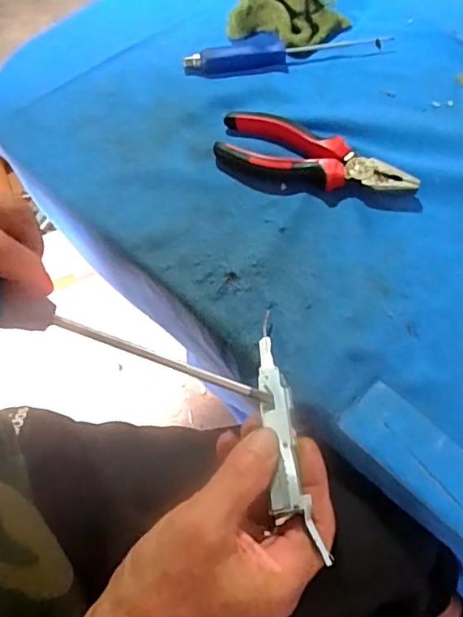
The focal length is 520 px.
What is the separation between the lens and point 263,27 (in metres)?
0.469

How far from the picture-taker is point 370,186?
1.258 feet

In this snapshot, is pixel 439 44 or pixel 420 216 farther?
pixel 439 44

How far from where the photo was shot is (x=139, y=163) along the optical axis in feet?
1.382

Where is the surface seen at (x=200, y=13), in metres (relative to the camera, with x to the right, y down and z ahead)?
(-0.030, -0.291, 0.494)

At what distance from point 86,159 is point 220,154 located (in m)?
0.112

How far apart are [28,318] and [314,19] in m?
0.373

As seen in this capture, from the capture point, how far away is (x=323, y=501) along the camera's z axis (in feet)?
0.996

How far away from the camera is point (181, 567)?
266mm

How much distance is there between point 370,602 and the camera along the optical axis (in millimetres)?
358

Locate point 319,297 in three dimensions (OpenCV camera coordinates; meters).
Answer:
(0.062, -0.008, 0.360)

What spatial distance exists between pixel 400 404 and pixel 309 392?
0.058 metres

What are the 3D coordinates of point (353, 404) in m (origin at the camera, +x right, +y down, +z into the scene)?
(0.077, 0.060, 0.328)

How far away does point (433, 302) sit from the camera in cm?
35.6

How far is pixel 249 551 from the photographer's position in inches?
11.12

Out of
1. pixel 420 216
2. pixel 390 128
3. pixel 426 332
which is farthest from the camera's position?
pixel 390 128

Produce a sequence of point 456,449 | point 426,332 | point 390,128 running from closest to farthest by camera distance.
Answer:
1. point 456,449
2. point 426,332
3. point 390,128

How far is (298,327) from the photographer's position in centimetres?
35.3

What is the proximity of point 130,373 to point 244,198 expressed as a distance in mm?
701

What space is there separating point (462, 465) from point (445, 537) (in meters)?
0.041

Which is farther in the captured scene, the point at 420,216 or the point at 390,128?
the point at 390,128

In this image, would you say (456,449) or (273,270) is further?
(273,270)

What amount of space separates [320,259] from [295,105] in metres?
0.153
